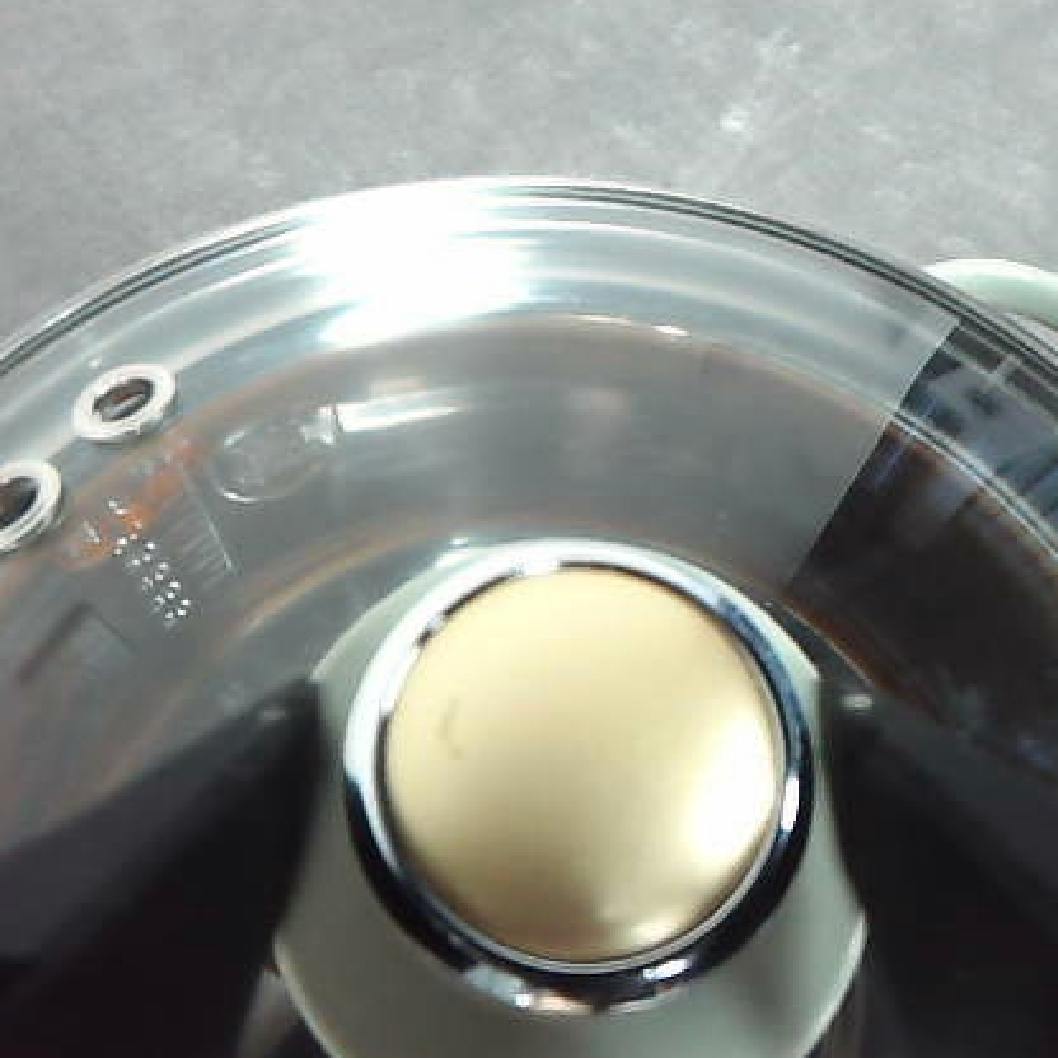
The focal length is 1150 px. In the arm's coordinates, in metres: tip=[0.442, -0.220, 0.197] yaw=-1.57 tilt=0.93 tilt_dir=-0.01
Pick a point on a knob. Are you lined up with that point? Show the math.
Knob: pixel (588, 756)
Going straight down, the gripper lands at: (567, 711)
Error right in the image ≈ 0.002 m
Error up in the image ≈ -0.012 m
Image right, in the arm's axes = (cos(yaw), sin(yaw)) = (cos(-1.57), sin(-1.57)) = (0.001, -1.000)
Image up, in the arm's axes = (-sin(yaw), cos(yaw)) = (1.000, 0.001)
Move = error right × image right + error up × image up = 0.002 × (0.001, -1.000) + (-0.012) × (1.000, 0.001) = (-0.012, -0.002) m
New position = tip + move = (0.442, -0.220) + (-0.012, -0.002) = (0.430, -0.222) m
Length of the move = √((-0.012)² + (-0.002)²) = 0.012 m
Lined up (within 0.02 m)? 0.012 < 0.02, so yes
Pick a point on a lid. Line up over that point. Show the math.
Lid: pixel (502, 375)
Going straight down, the gripper lands at: (567, 711)
Error right in the image ≈ -0.011 m
Error up in the image ≈ 0.081 m
Image right, in the arm's axes = (cos(yaw), sin(yaw)) = (cos(-1.57), sin(-1.57)) = (0.001, -1.000)
Image up, in the arm's axes = (-sin(yaw), cos(yaw)) = (1.000, 0.001)
Move = error right × image right + error up × image up = -0.011 × (0.001, -1.000) + 0.081 × (1.000, 0.001) = (0.081, 0.011) m
New position = tip + move = (0.442, -0.220) + (0.081, 0.011) = (0.523, -0.209) m
Length of the move = √(0.081² + 0.011²) = 0.082 m
Lined up already (within 0.02 m)? 0.082 ≥ 0.02, so no
